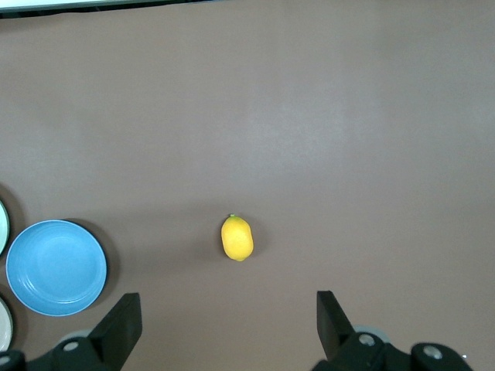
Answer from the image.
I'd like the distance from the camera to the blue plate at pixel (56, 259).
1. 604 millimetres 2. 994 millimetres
1.

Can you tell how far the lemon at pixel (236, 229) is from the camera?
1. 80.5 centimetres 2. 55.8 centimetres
2.

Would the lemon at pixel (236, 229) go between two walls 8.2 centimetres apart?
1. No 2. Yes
2.

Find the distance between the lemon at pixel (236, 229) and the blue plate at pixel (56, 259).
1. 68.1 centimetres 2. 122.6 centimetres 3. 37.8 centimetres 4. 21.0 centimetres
3.

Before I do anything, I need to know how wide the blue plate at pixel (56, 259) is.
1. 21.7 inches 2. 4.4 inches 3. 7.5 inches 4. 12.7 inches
3.

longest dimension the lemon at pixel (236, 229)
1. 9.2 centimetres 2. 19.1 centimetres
1.

